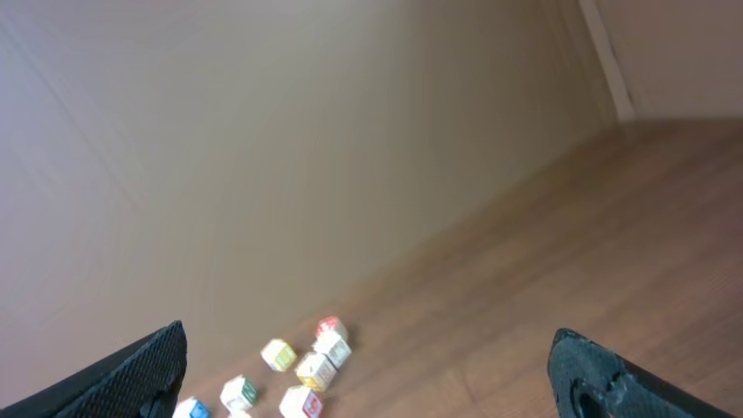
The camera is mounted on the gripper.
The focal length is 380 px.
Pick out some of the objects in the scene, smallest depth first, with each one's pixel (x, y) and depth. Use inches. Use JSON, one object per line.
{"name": "white toy block", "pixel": [316, 372], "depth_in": 17.6}
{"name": "white toy block", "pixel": [334, 347], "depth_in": 18.7}
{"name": "white toy block", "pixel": [238, 395], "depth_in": 19.7}
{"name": "white toy block", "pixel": [331, 323], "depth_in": 20.5}
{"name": "white toy block", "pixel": [278, 353], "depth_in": 21.2}

